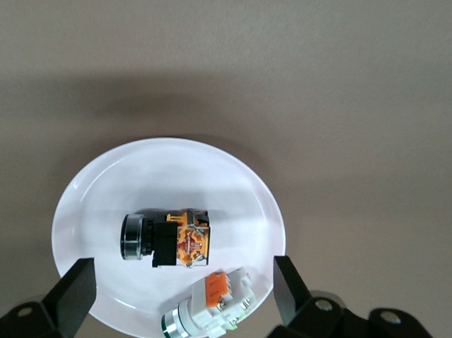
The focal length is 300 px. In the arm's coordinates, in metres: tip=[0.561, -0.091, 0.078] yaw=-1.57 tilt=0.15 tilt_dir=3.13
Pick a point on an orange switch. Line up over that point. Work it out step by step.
Orange switch: at (167, 238)
Spot straight below the gripper: (189, 198)
Gap right in the picture ~ -0.017 m
Gap up in the picture ~ -0.022 m
Picture right, in the arm's axes = (cos(yaw), sin(yaw)) = (cos(-1.57), sin(-1.57)) = (0.001, -1.000)
Picture up, in the arm's axes = (-sin(yaw), cos(yaw)) = (1.000, 0.001)
Move = gap right * picture right + gap up * picture up = -0.017 * (0.001, -1.000) + (-0.022) * (1.000, 0.001) = (-0.022, 0.017) m
New position = tip + move = (0.561, -0.091) + (-0.022, 0.017) = (0.539, -0.074) m
Distance to move = sqrt((-0.022)**2 + 0.017**2) = 0.028 m
Lined up already (within 0.02 m)? 0.028 >= 0.02, so no
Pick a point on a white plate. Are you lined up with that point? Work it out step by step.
White plate: at (101, 190)
Spot straight below the gripper: (189, 198)
Gap right in the picture ~ -0.070 m
Gap up in the picture ~ 0.009 m
Picture right, in the arm's axes = (cos(yaw), sin(yaw)) = (cos(-1.57), sin(-1.57)) = (0.001, -1.000)
Picture up, in the arm's axes = (-sin(yaw), cos(yaw)) = (1.000, 0.001)
Move = gap right * picture right + gap up * picture up = -0.070 * (0.001, -1.000) + 0.009 * (1.000, 0.001) = (0.009, 0.070) m
New position = tip + move = (0.561, -0.091) + (0.009, 0.070) = (0.570, -0.021) m
Distance to move = sqrt(0.009**2 + 0.070**2) = 0.071 m
Lined up (within 0.02 m)? 0.071 >= 0.02, so no
